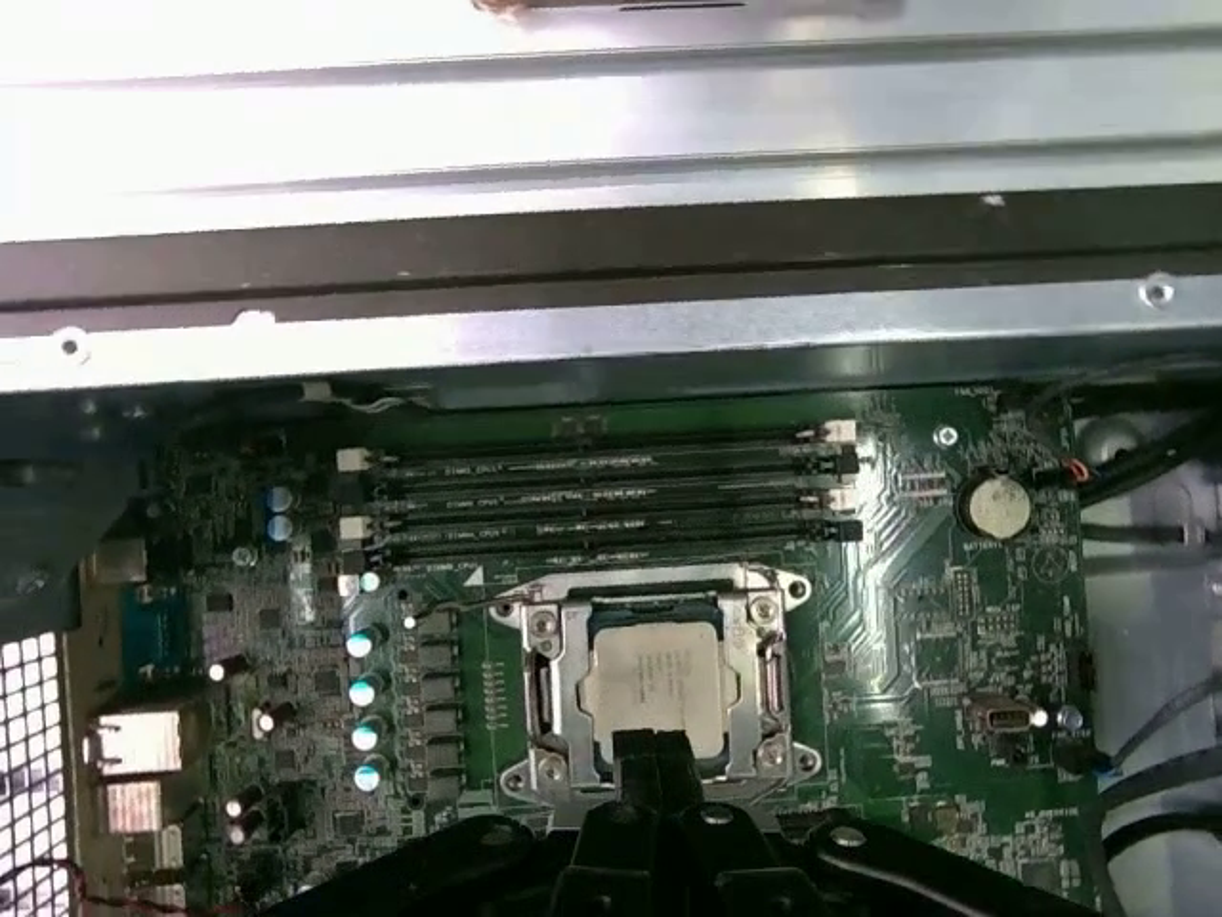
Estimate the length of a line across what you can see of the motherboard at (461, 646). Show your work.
True size ≈ 30.5 cm
Opposite edges: (124, 647), (1087, 645)
Size in the image = √((1087 − 124)² + (647 − 645)²) = 963 px
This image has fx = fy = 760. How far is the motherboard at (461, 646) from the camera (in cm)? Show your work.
Distance = focal length × true size ÷ size in the image = 760 × 30.5 ÷ 963 = 24.1 cm
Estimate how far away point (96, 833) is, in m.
0.210
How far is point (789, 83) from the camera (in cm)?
27.1
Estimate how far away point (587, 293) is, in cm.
9.4
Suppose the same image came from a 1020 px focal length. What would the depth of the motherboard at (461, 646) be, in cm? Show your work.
Distance = focal length × true size ÷ size in the image = 1020 × 30.5 ÷ 963 = 32.3 cm
